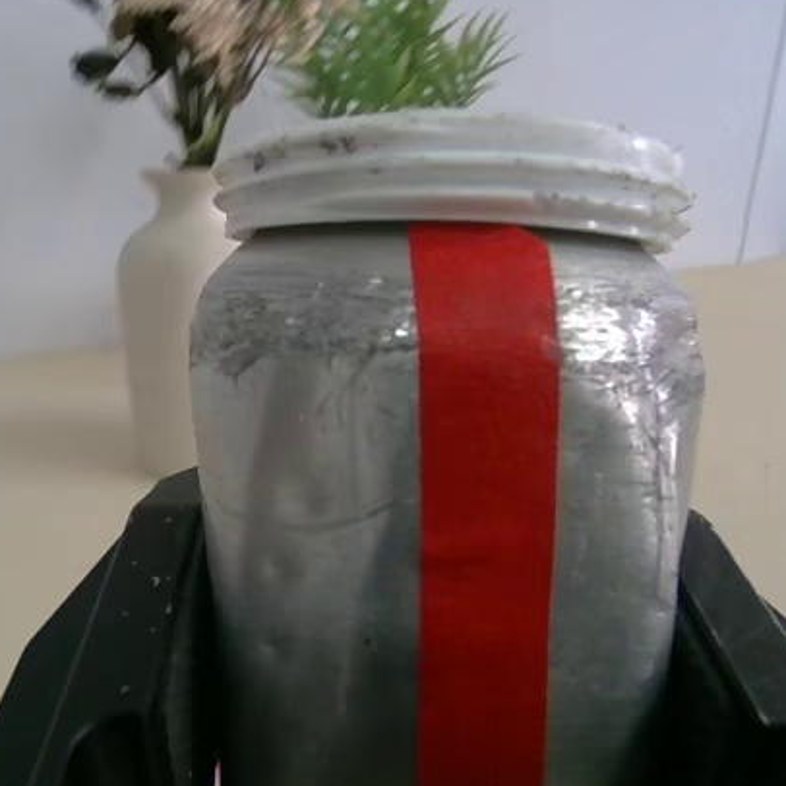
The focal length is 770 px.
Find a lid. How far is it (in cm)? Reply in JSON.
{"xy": [405, 165], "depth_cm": 5.9}
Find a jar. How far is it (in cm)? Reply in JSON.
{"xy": [448, 368], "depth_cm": 5.6}
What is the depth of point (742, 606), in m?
0.064
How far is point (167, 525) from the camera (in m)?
0.073
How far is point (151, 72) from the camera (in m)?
0.309
